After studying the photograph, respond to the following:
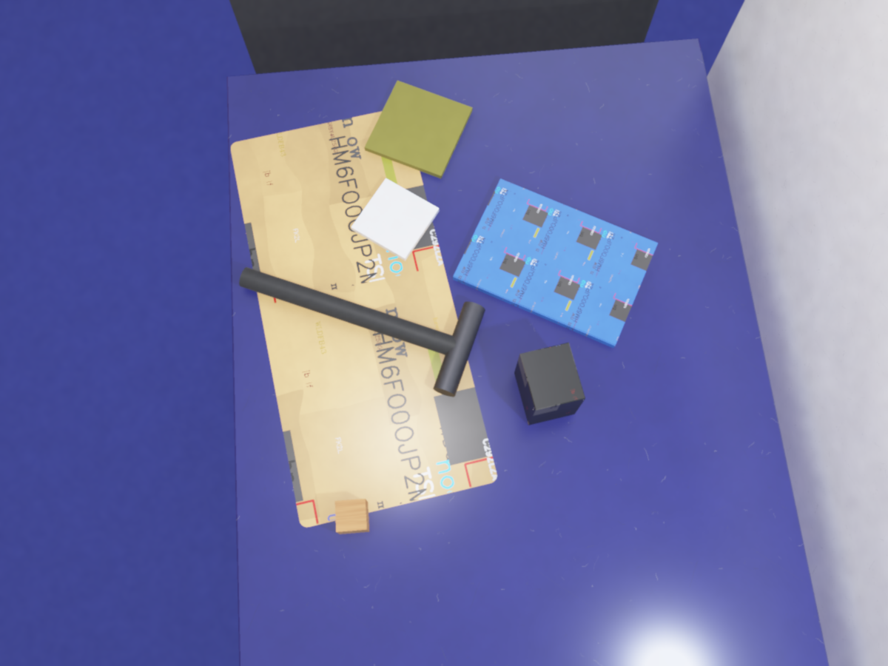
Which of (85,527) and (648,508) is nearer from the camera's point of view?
(648,508)

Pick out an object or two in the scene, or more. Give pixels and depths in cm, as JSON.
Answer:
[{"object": "book", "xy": [556, 263], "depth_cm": 104.6}, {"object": "block", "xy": [351, 516], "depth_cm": 93.7}]

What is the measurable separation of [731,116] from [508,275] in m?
0.411

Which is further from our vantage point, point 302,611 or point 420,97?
point 420,97

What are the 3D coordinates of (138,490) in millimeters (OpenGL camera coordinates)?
(-638, -328, -1811)

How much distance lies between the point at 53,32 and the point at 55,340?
800 millimetres

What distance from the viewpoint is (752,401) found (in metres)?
1.006

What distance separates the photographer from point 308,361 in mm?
1022

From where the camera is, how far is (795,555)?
37.62 inches

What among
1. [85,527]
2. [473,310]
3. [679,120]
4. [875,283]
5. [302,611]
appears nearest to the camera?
[875,283]

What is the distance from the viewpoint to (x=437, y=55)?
1.429 metres

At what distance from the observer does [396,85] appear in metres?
1.121

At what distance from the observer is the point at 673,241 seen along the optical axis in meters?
1.065

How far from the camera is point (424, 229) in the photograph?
1.062 m

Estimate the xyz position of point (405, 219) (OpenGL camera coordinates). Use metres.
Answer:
(-0.048, 0.139, -1.065)

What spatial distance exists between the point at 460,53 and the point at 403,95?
1.174ft

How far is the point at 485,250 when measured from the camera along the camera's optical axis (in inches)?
41.36

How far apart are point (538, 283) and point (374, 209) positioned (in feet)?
0.726
